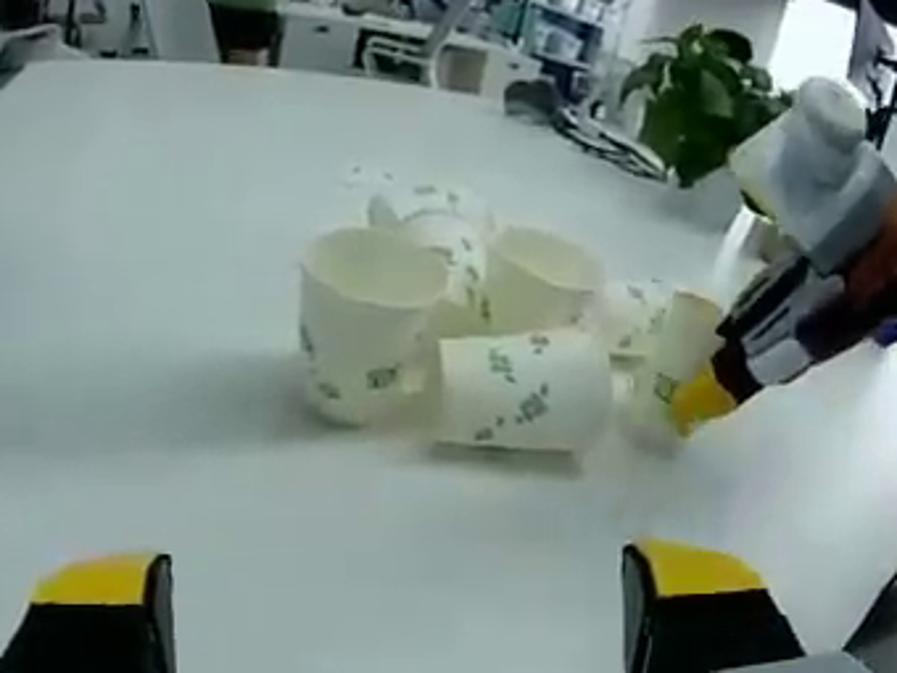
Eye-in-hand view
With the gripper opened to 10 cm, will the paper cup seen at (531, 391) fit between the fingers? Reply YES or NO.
YES
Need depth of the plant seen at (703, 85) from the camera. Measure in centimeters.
approx. 71.1 cm
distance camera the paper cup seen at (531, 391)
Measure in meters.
approx. 0.262 m
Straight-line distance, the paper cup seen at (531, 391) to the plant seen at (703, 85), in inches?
approx. 27.9 in
